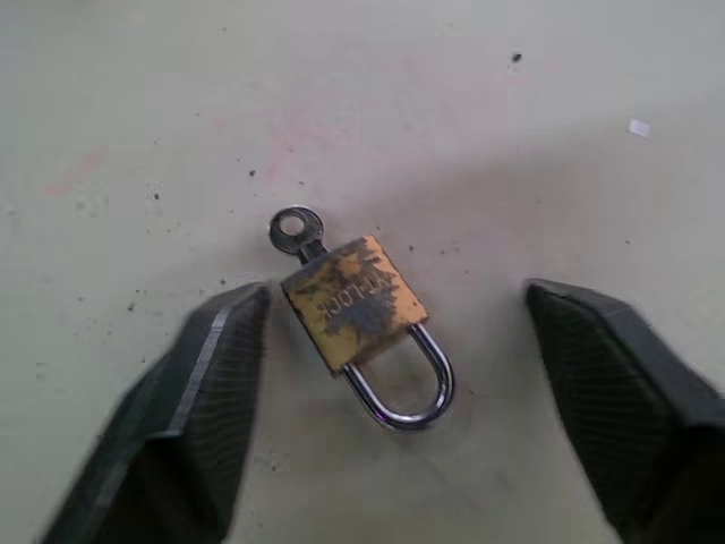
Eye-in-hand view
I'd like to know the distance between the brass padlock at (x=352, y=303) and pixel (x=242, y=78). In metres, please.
0.079m
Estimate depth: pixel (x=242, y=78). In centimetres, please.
13.0cm
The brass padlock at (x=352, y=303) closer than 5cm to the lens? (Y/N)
N
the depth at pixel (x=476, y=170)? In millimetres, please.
119mm
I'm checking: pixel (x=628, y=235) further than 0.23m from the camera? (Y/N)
N
